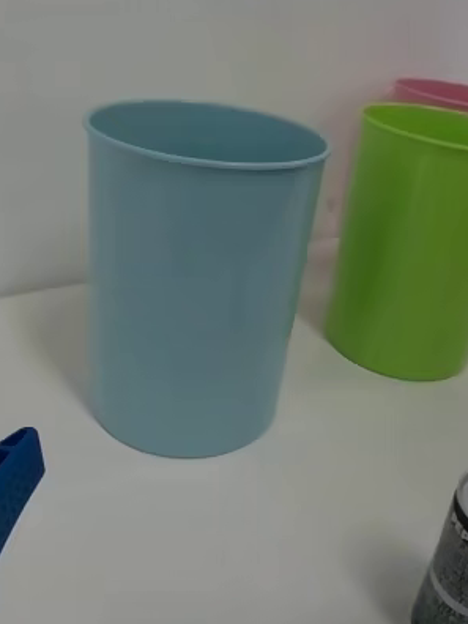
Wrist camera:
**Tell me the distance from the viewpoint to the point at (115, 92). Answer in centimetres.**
The camera is 59 cm from the point at (115, 92).

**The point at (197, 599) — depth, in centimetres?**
Somewhere near 36 cm.

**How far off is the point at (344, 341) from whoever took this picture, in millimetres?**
Roughly 594 mm.

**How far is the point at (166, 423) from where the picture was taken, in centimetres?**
The point at (166, 423) sits about 44 cm away.

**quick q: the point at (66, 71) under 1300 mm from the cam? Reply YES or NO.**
YES.

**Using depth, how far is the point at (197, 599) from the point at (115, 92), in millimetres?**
I get 447 mm.

